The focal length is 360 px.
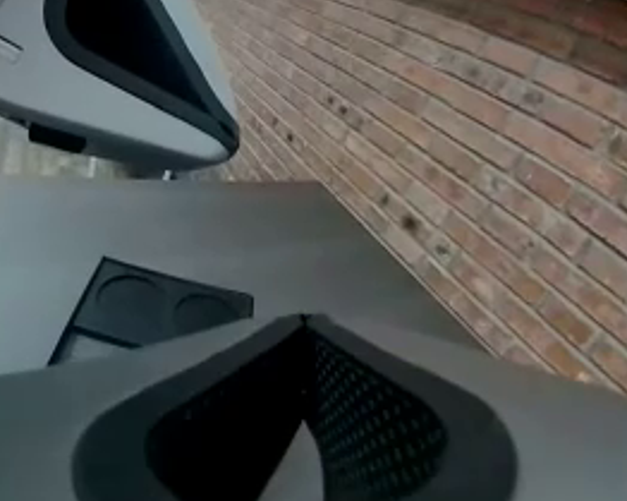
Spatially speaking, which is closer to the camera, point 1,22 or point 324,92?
point 1,22

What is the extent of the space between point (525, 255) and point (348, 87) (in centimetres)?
60.5

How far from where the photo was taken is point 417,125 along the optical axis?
2.505ft

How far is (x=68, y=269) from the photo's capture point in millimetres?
477

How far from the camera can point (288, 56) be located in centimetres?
107.9

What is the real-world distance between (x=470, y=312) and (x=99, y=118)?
2.490 ft

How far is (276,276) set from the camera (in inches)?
25.86

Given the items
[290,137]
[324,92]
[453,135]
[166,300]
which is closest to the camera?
[166,300]

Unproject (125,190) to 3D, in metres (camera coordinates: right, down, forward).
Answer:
(-0.364, -0.101, 0.653)

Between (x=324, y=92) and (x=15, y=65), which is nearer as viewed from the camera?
(x=15, y=65)

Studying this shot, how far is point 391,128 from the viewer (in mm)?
816

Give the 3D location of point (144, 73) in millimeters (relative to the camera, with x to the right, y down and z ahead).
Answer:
(-72, -71, 131)

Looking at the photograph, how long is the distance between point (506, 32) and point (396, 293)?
1.852 ft

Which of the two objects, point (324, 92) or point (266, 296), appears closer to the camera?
point (266, 296)

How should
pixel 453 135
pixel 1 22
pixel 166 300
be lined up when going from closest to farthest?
pixel 1 22, pixel 166 300, pixel 453 135

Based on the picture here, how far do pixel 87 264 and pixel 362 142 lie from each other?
0.68 meters

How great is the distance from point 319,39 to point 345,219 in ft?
1.82

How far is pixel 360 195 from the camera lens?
91.9cm

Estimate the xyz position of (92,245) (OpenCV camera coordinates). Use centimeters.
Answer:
(-34.3, 0.7, 52.6)

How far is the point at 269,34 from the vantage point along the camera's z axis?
1152 mm

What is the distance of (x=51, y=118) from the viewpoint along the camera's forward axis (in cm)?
9.1

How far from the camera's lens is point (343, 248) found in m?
0.81

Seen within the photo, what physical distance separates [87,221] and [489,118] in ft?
2.49
